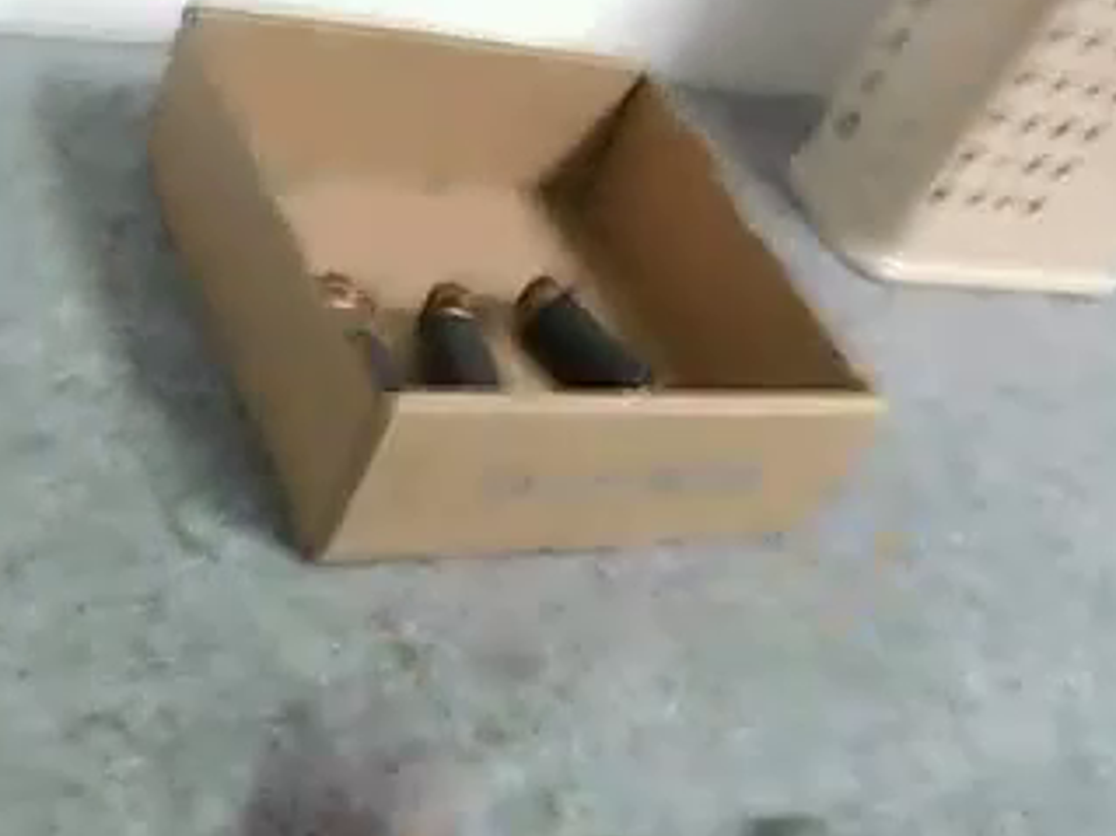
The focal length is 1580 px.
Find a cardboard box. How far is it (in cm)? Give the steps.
Pixel: (407, 162)
Opposite edges: (200, 287), (777, 258)
Span in pixels = √((777 − 200)² + (287 − 258)²) = 578 px
Real span ≈ 16.3 cm
Depth = focal length × real span / span in pixels = 1580 × 16.3 / 578 = 44.6 cm
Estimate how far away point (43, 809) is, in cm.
30.2
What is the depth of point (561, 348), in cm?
43.8
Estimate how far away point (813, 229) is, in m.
0.57
